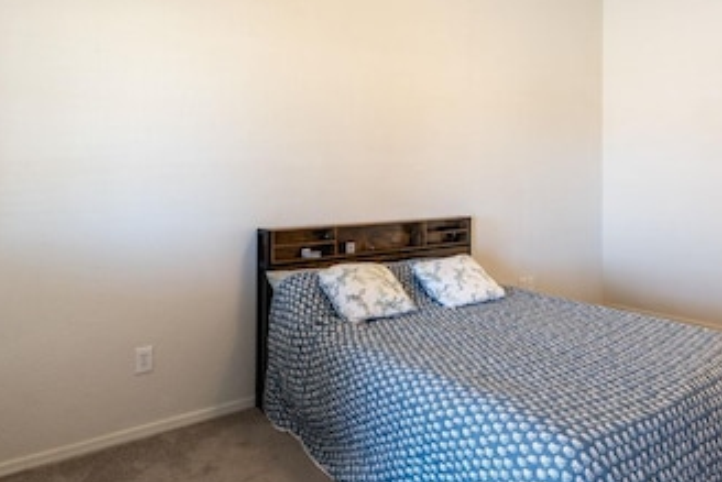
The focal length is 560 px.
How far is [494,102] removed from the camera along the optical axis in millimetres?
3983

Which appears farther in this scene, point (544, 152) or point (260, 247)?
point (544, 152)

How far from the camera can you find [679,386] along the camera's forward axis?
187 centimetres

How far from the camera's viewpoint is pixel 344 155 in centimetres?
342

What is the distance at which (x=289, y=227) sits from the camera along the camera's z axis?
10.7 feet

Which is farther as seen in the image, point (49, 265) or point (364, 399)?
point (49, 265)

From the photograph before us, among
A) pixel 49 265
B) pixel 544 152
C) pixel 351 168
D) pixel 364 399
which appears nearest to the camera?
pixel 364 399

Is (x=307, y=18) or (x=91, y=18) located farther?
(x=307, y=18)

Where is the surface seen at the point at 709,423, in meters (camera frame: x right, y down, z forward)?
(1.19, 0.61, 1.84)

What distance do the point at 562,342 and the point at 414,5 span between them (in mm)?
2356

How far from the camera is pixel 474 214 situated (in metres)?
3.98

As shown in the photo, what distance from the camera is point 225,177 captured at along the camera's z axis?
3.09m

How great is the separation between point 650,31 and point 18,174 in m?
4.42

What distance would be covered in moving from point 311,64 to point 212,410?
195 cm

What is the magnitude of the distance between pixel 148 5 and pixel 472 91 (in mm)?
2112

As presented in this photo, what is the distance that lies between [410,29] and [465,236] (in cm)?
144

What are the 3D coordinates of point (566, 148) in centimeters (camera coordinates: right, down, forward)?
(174, -78, 444)

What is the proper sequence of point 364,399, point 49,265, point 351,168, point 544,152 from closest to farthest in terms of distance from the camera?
point 364,399, point 49,265, point 351,168, point 544,152

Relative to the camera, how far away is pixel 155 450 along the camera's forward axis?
292 cm

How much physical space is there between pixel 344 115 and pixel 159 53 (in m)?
1.05

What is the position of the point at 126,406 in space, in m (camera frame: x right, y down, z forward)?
(-1.08, 0.76, 3.02)

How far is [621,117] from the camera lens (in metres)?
4.55

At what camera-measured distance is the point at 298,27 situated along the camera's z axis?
125 inches
